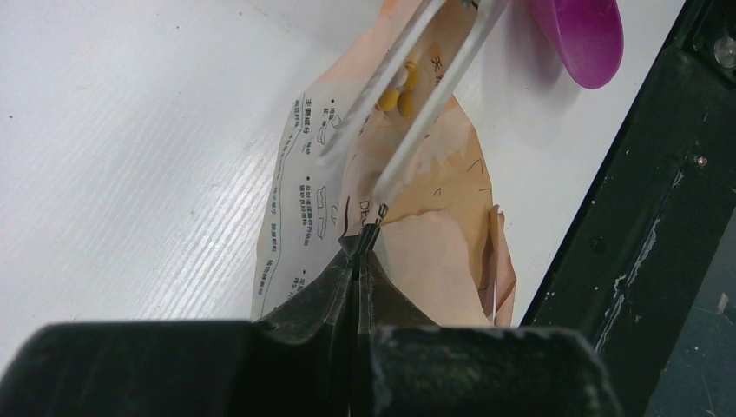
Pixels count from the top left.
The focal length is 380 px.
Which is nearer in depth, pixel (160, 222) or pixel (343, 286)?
Pixel (343, 286).
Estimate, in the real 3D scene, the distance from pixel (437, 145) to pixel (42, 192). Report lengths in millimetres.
Approx. 238 millimeters.
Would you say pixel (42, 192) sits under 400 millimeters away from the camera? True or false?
True.
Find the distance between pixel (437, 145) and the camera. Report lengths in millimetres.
Approx. 187 millimeters.
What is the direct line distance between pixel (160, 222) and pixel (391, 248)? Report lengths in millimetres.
Approx. 160 millimeters.
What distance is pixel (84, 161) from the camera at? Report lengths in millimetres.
Approx. 232 millimeters.
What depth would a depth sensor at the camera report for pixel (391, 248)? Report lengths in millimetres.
Approx. 175 millimeters.
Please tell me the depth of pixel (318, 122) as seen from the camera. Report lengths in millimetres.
Approx. 188 millimeters.
